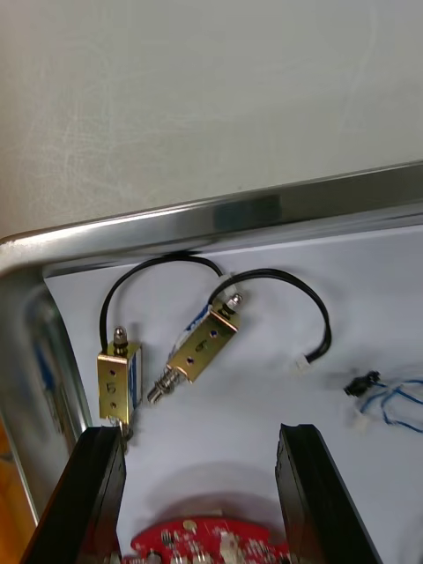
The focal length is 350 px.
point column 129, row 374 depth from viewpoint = 14cm
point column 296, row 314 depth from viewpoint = 14cm
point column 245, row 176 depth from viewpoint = 13cm
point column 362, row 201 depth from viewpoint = 10cm
